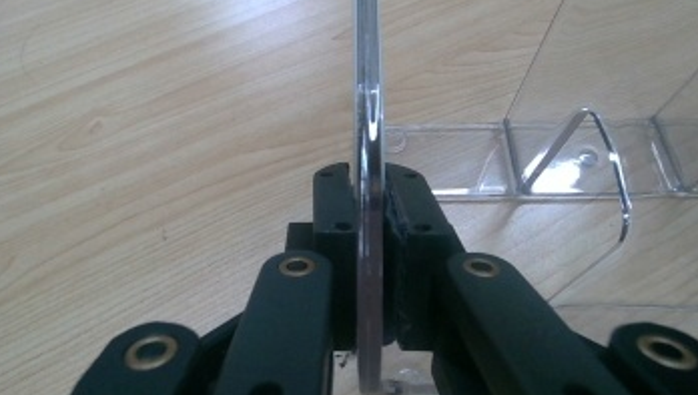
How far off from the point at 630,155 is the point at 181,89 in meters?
0.26

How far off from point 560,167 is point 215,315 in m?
0.19

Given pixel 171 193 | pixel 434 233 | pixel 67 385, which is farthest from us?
pixel 171 193

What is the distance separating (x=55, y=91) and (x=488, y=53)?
0.27 meters

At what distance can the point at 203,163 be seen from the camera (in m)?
0.24

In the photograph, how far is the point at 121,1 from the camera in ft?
1.01

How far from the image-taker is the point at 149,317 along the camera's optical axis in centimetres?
19.7

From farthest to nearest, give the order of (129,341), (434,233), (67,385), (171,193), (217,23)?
(217,23), (171,193), (67,385), (434,233), (129,341)

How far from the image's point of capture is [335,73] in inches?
10.51

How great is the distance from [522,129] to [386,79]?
0.08 meters

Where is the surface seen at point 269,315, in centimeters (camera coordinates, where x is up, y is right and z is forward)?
(-1.8, -1.2, 6.5)

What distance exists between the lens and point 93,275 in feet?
0.68

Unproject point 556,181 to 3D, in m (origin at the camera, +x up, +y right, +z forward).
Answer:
(0.008, 0.106, 0.225)

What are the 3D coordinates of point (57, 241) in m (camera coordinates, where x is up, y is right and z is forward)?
(-0.023, -0.150, 0.218)

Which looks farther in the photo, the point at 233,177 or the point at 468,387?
the point at 233,177

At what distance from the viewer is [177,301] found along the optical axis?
0.658 ft

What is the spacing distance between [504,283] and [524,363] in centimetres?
1.9

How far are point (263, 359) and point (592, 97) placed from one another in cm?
25.1

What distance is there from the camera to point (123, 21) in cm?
29.7

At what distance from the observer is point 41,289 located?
205 mm

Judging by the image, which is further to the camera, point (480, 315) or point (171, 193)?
point (171, 193)

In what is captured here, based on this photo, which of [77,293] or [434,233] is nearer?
[434,233]

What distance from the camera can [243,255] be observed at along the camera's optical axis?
211mm
